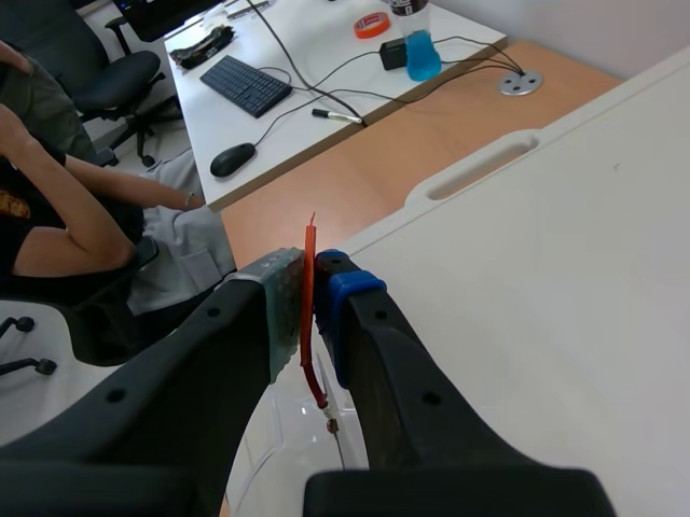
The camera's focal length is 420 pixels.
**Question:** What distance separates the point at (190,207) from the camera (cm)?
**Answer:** approx. 116.0 cm

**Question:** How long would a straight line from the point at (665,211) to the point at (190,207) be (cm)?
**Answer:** approx. 110.5 cm

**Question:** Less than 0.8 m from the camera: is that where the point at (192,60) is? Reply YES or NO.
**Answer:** NO

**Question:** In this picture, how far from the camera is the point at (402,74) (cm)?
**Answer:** approx. 86.7 cm

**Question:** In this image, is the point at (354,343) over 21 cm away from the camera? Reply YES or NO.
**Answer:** NO

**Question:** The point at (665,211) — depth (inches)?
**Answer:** approx. 10.7 in

